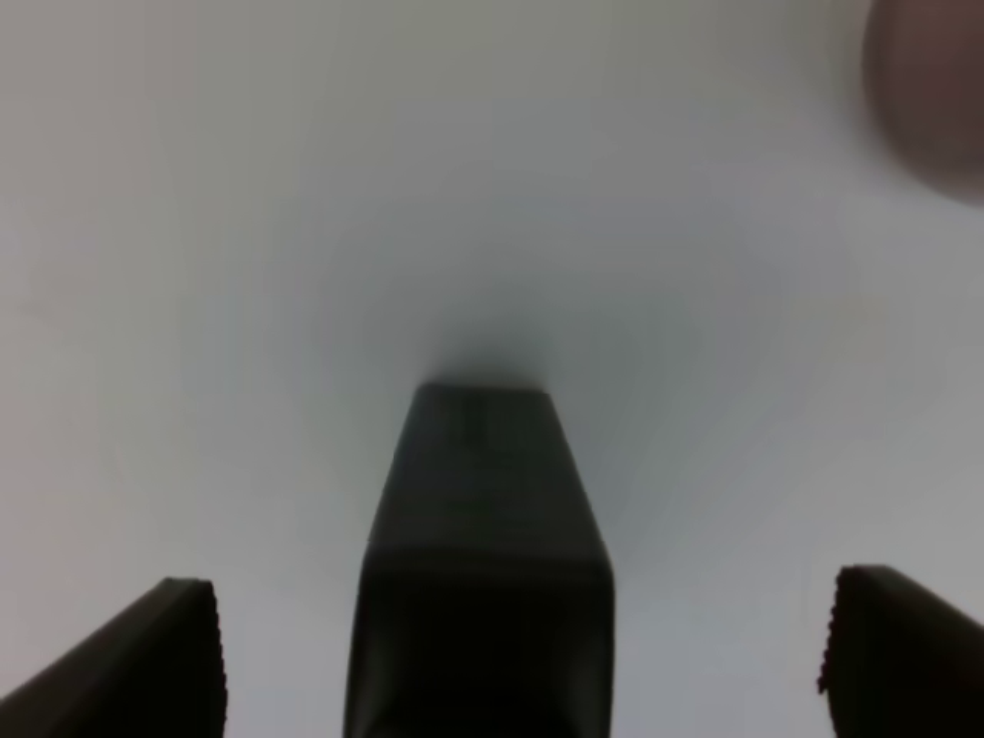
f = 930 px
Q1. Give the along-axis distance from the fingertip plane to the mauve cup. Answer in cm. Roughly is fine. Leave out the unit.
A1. 6

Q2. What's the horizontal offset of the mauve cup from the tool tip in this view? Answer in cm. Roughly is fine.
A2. 7 right

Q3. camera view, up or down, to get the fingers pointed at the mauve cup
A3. up

